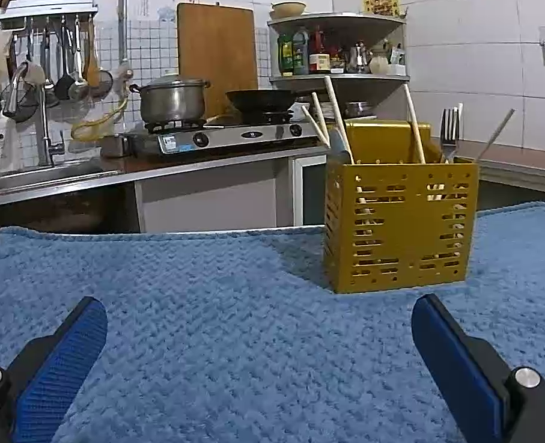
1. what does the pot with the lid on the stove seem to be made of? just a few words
shiny metal, maybe steel or aluminum
2. Find the depth of the blue towel at (196, 324). Give it in millimeters. Leave out the unit.
315
3. What's the depth to the yellow perforated utensil holder at (399, 225)? Give it in millimeters. Leave out the unit.
347
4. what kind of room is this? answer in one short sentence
it looks like a kitchen with a stove and a sink.
5. Does the spot at pixel (42, 193) lie beyond 500 mm of the camera? (Y/N)
Y
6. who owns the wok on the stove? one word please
unknown
